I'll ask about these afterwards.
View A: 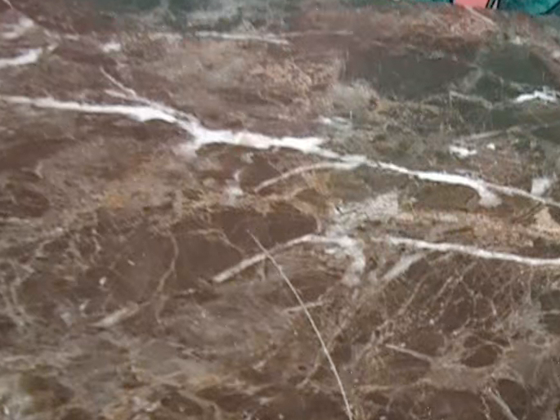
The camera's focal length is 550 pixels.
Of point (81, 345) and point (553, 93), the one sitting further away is point (553, 93).
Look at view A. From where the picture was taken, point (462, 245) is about 22.5 cm away.
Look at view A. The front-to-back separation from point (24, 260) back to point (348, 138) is 4.4 cm.
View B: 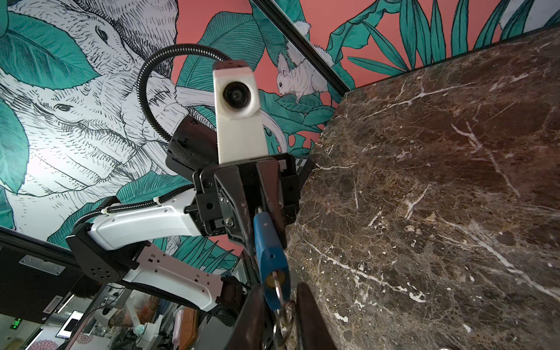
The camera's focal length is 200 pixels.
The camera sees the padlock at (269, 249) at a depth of 9.4 cm.
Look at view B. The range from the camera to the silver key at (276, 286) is 8.9 cm.
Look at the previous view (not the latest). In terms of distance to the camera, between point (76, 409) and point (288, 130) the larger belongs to point (288, 130).
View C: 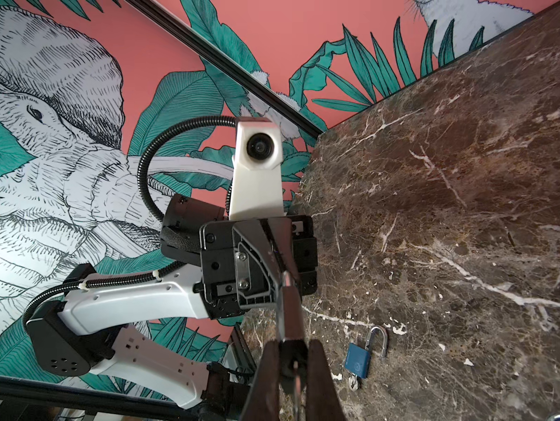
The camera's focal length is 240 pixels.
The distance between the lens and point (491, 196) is 28.1 cm.
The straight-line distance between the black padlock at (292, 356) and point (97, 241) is 79.7 cm.
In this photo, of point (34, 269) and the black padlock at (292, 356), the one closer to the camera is the black padlock at (292, 356).
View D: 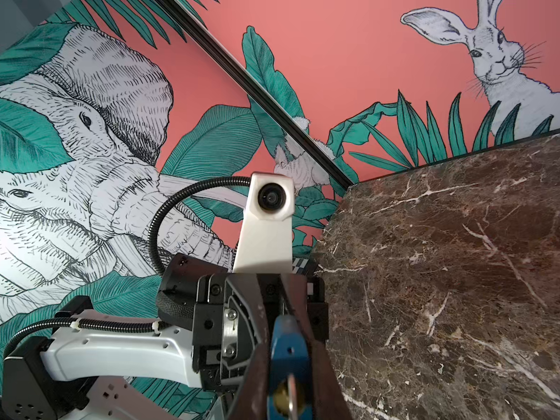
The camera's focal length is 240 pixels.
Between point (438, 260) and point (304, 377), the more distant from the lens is point (438, 260).
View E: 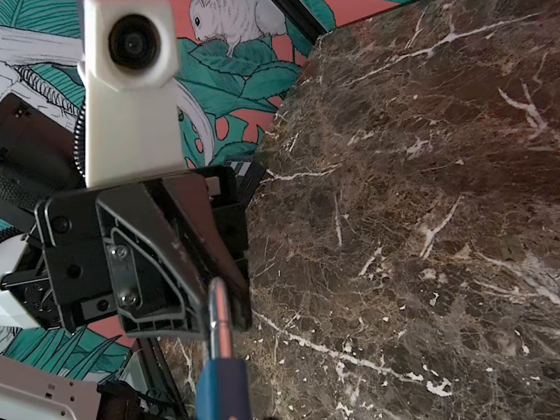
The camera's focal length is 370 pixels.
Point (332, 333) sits 43.2 cm from the camera.
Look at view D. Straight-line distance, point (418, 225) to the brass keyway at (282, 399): 51.5 cm.
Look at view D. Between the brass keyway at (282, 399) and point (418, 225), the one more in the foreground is the brass keyway at (282, 399).
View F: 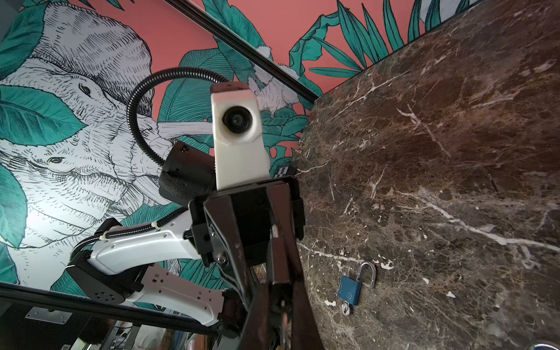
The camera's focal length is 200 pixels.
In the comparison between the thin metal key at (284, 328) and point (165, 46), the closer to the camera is the thin metal key at (284, 328).
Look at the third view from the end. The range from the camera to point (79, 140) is 64.4 cm.
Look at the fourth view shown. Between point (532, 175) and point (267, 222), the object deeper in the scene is point (532, 175).
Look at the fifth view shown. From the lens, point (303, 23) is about 85.0 cm away.
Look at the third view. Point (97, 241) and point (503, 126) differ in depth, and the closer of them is point (503, 126).
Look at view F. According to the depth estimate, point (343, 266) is 38.4 cm from the camera.
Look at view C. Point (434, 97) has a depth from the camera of 44.3 cm.
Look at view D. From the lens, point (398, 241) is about 50.8 cm away.
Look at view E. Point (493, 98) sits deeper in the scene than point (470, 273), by 7.8 cm.
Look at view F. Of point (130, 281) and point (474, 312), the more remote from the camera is point (130, 281).
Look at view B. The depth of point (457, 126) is 35.9 cm.
